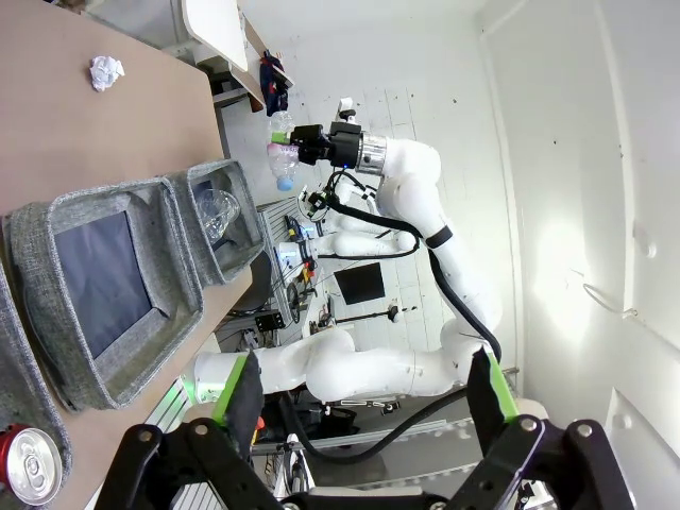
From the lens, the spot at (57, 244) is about 0.4 m away.
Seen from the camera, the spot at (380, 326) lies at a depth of 3.7 m.
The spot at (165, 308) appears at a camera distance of 0.6 m.
